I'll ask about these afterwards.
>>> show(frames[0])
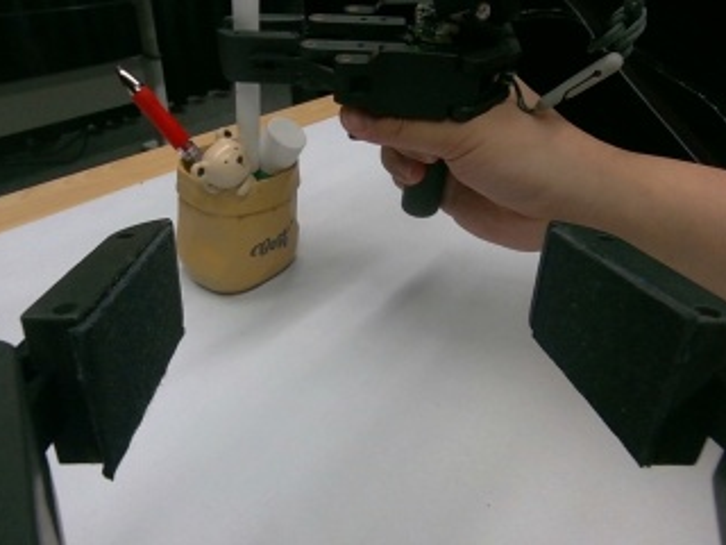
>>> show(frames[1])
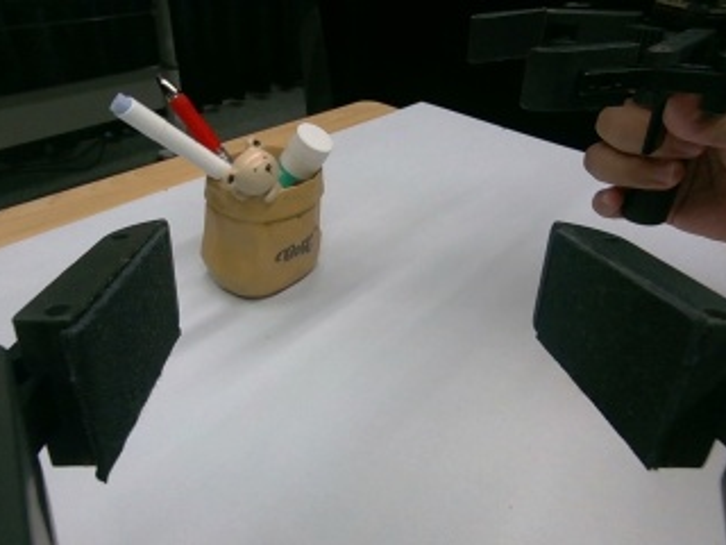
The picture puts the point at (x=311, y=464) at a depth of 0.236 m.
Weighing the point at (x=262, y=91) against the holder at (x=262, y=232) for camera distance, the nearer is the holder at (x=262, y=232).
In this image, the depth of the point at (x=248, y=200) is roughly 0.287 m.
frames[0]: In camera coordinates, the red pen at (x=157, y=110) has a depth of 0.279 m.
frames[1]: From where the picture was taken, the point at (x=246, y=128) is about 2.205 m away.
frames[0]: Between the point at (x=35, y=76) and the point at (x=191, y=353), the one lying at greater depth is the point at (x=35, y=76).
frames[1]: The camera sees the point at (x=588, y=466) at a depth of 0.250 m.
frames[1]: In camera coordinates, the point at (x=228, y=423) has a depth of 0.250 m.
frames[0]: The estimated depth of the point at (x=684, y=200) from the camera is 0.249 m.
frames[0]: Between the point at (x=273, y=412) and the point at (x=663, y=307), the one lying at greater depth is the point at (x=273, y=412).
